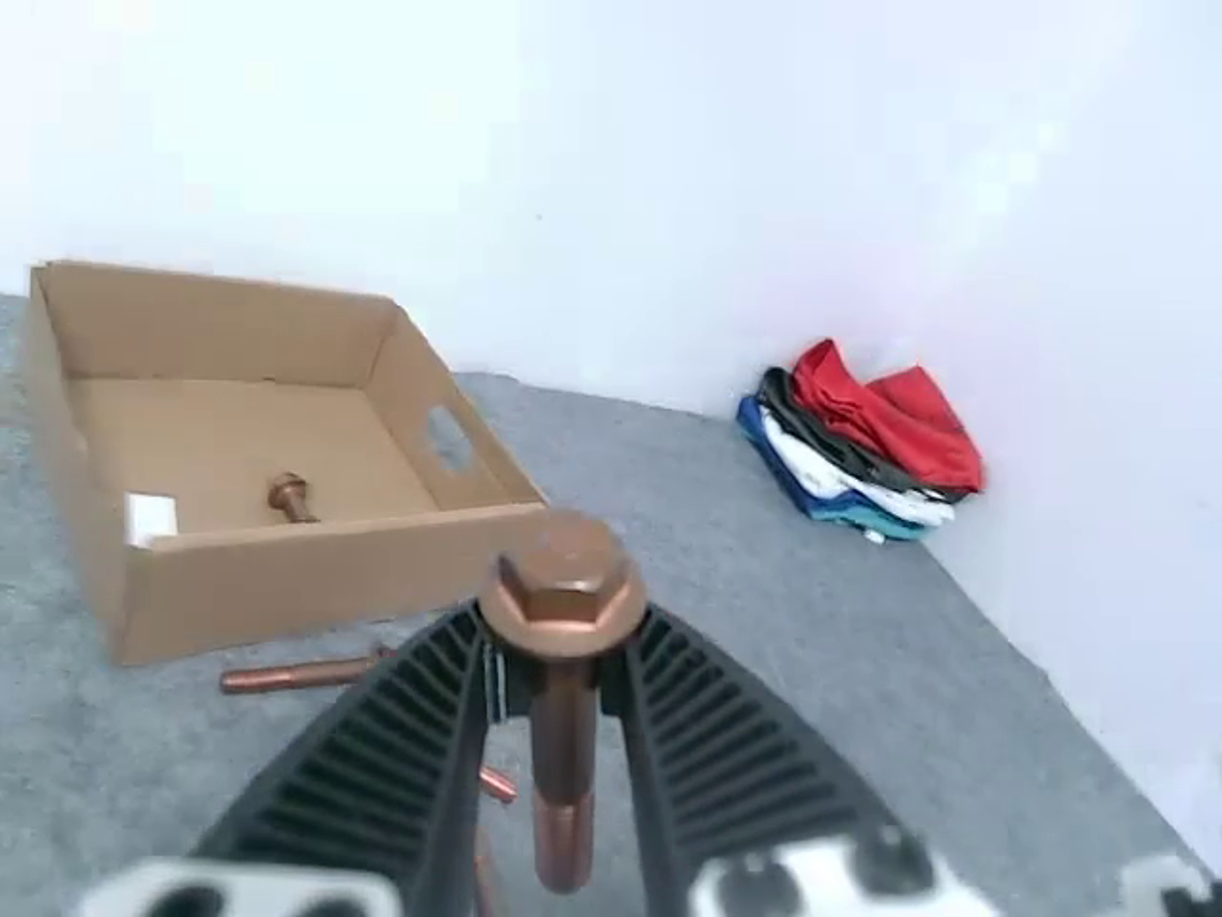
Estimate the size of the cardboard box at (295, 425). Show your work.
Real size: about 20.0 cm
Endpoints: (48, 472), (461, 395)
Apparent size = sqrt((461 - 48)^2 + (472 - 395)^2) = 420 px
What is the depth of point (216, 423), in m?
0.46
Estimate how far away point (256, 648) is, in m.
0.37
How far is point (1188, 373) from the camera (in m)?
0.65
